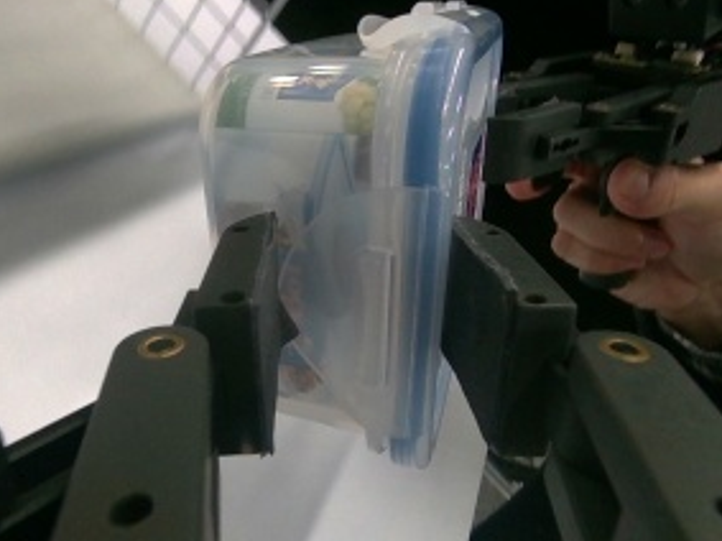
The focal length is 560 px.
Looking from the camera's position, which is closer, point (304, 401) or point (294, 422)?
point (304, 401)

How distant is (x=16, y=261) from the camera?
22.1 centimetres

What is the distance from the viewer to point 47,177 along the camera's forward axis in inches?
10.16

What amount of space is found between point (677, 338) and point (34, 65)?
1.226 ft

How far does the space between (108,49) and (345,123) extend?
300 mm

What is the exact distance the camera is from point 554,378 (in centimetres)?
8.0

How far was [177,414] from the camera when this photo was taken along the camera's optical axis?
0.061 metres

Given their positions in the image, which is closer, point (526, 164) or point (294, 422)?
point (526, 164)

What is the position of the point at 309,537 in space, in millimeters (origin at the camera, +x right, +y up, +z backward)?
(-23, -117, -239)

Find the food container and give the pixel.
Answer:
(358, 213)

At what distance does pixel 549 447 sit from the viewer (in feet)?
0.277

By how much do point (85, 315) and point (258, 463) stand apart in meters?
0.100

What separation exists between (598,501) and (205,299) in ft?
0.195

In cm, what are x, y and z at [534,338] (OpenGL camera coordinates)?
(2.4, -1.0, -7.9)

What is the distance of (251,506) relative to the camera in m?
0.228

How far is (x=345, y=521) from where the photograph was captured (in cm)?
25.7

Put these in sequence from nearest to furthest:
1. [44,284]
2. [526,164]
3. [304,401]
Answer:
1. [304,401]
2. [526,164]
3. [44,284]

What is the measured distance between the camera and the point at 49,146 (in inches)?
10.30
